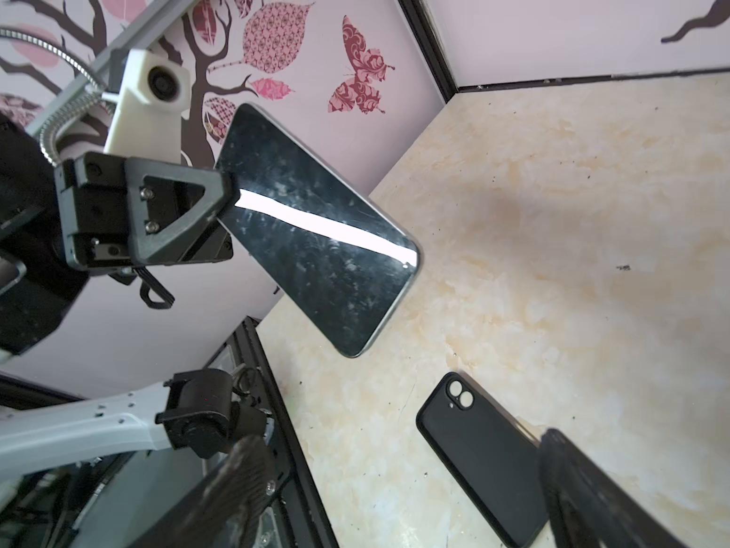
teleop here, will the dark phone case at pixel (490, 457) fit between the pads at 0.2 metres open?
yes
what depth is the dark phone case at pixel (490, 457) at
About 305 millimetres from the camera.
